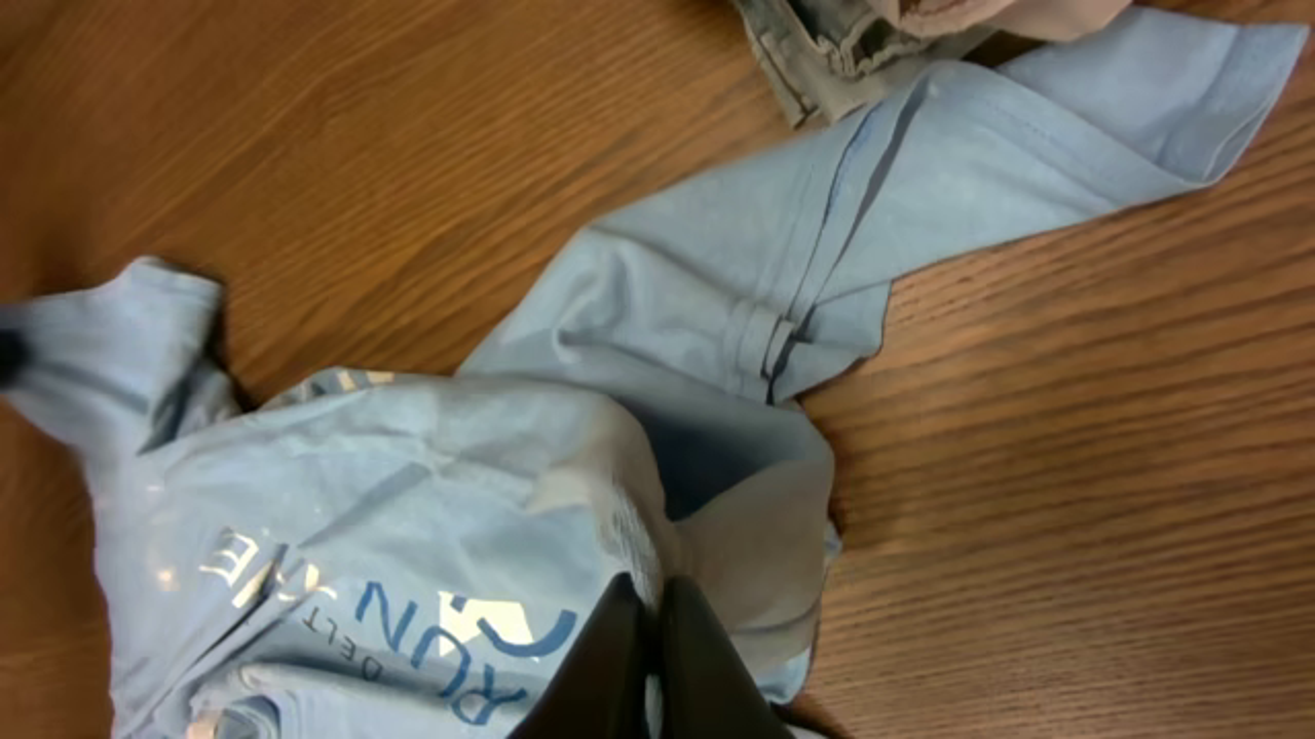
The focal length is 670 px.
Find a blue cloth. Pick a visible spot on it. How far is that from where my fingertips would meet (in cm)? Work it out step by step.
Where the fingertips would meet: at (650, 611), depth ~ 9.5 cm
Blue cloth: at (366, 536), depth ~ 32.3 cm
Forward = object depth - fingertip depth = 32.3 - 9.5 = 22.8 cm
Right of the fingertips ~ -13.8 cm
Down from the fingertips ~ 4.8 cm
Distance = sqrt(forward**2 + right**2 + down**2) = sqrt(22.8**2 + (-13.8)**2 + 4.8**2) = 27.1 cm
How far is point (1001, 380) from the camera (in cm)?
22.6
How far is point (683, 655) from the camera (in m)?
0.07
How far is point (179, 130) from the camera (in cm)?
37.9
